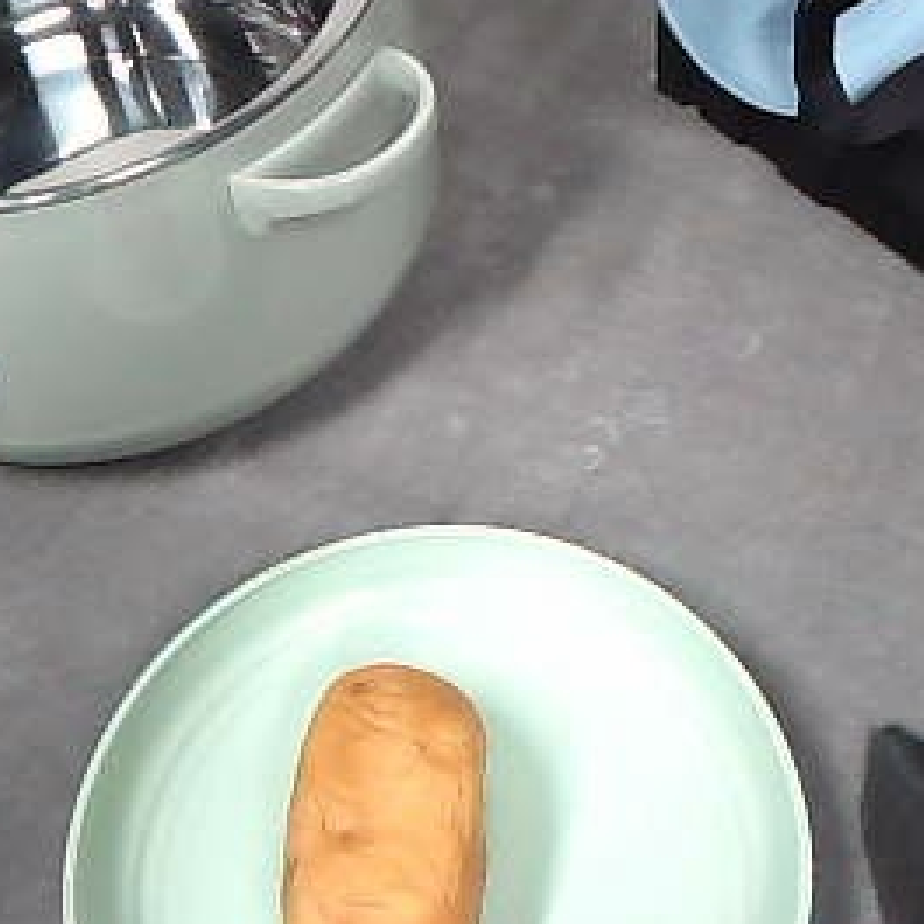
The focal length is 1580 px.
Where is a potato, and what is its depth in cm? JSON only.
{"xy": [390, 796], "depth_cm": 40.1}
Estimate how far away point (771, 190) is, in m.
0.599
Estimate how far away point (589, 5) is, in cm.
68.4
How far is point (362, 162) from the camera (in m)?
0.488
